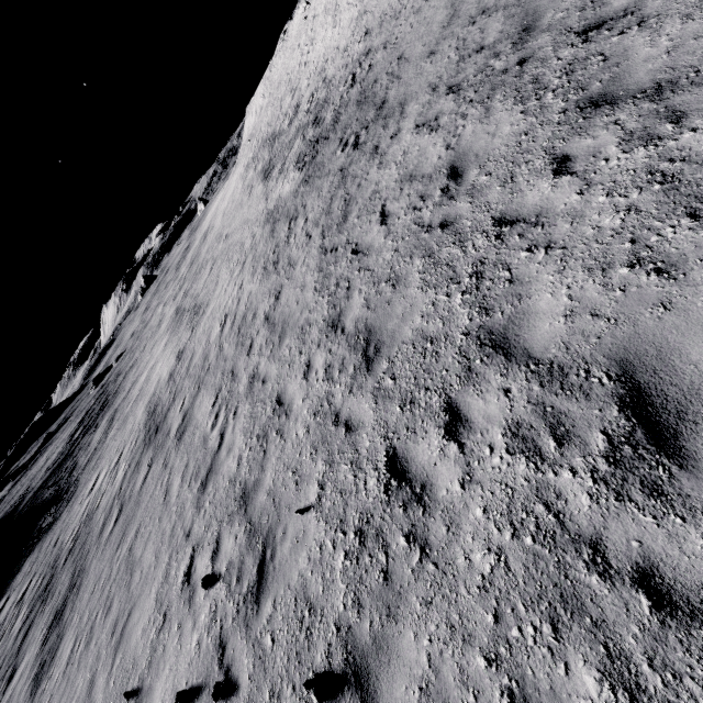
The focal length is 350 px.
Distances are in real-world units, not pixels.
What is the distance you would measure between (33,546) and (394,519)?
28.5m

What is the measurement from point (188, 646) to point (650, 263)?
912 cm

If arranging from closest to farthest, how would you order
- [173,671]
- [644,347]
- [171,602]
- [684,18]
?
[644,347], [684,18], [173,671], [171,602]

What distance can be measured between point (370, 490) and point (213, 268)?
2432 centimetres

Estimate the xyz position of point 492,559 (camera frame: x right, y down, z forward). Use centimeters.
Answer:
(138, 204, 345)

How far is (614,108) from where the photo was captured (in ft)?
16.3

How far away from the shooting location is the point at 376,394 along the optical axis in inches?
229

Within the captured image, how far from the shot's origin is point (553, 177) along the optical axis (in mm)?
5203

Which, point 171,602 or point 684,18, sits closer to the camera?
point 684,18

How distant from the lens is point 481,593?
133 inches

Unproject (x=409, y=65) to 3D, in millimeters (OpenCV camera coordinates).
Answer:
(2099, -10417, 12797)

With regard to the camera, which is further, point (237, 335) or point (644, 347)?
point (237, 335)

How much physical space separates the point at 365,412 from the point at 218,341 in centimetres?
1081

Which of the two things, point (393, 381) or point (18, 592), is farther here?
point (18, 592)

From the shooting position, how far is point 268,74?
53719mm

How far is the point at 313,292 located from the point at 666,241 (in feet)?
24.2

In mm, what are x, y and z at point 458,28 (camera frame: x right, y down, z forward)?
(3337, -10080, 10953)

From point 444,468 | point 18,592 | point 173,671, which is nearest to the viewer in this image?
point 444,468

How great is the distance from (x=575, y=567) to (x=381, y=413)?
3.03m

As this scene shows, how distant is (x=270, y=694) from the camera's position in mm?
4578

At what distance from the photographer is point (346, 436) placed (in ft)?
19.2

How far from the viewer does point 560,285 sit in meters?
4.29

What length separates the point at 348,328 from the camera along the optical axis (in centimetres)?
739
